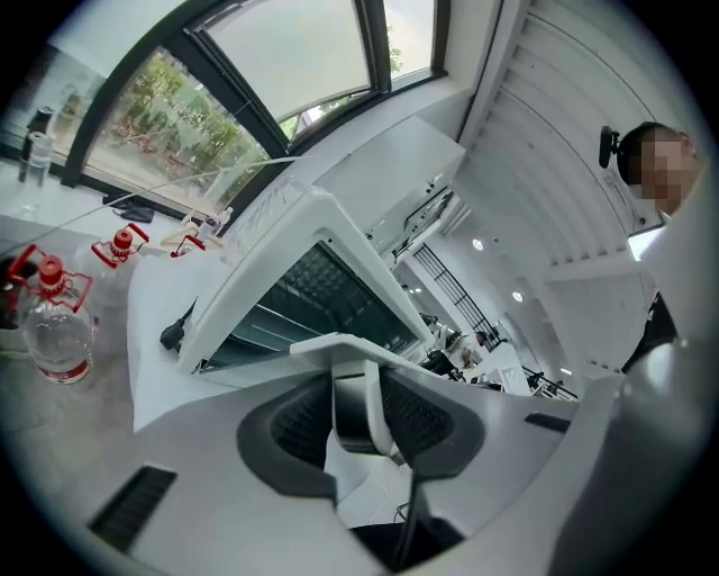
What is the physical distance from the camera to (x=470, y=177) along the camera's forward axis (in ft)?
6.595

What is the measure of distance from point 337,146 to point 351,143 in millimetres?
86

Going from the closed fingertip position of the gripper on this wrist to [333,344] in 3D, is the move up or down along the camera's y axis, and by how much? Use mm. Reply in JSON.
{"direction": "up", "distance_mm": 21}

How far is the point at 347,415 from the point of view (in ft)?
0.304

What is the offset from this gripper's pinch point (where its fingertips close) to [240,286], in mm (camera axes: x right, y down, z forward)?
(-98, -52, 5)

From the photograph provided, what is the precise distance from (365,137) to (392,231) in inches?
24.90

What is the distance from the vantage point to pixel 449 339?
2780 mm

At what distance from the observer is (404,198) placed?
806 millimetres

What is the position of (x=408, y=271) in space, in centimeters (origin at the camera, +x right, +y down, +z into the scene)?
(208.8, -52.7, 698.7)

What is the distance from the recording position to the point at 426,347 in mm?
376

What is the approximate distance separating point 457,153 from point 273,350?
122.5 centimetres

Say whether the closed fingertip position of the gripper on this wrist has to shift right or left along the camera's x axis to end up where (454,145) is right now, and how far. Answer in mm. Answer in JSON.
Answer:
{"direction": "right", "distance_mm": 560}

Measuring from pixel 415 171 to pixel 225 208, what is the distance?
1.199m

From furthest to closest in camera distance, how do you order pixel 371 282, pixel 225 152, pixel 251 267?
pixel 225 152 → pixel 371 282 → pixel 251 267

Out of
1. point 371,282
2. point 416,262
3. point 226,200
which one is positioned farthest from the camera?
point 416,262

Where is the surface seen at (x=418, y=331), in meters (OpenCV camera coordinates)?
(0.119, 0.094, 0.321)

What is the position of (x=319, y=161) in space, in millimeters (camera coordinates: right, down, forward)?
(-238, -749, 894)

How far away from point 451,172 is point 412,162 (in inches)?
12.61

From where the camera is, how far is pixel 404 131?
825mm

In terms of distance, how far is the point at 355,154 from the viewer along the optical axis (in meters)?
0.861

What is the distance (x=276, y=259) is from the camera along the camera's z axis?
119 millimetres

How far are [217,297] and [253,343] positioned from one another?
0.375 feet

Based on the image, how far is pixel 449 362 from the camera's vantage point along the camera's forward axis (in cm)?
268.0

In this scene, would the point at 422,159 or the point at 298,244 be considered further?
the point at 422,159

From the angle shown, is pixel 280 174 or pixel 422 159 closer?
pixel 422 159

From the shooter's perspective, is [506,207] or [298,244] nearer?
[298,244]

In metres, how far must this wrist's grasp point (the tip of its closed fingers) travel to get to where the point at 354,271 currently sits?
0.094
